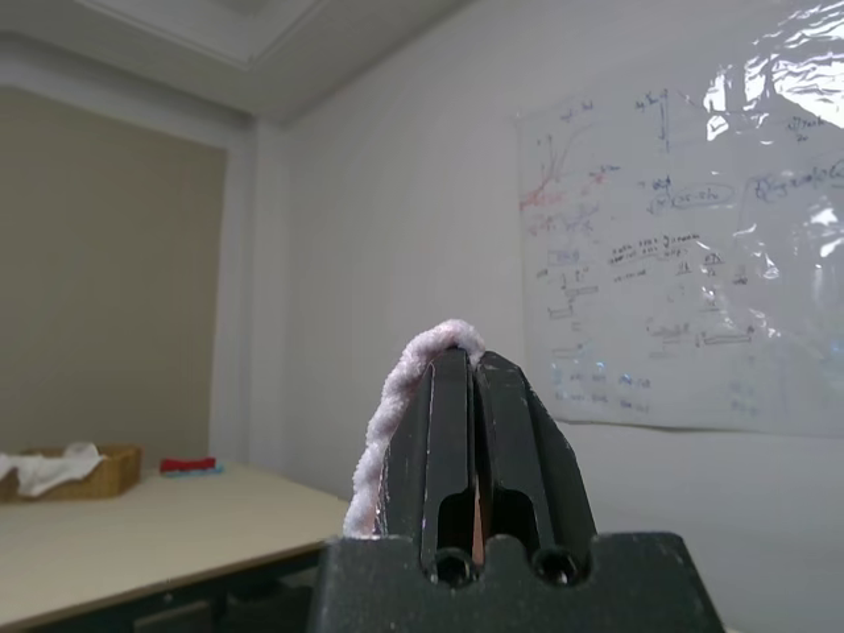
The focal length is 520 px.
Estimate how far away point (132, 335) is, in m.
2.089
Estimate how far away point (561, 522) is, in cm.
7.5
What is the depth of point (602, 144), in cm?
135.6
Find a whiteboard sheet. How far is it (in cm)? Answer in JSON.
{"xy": [681, 205], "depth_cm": 121.1}
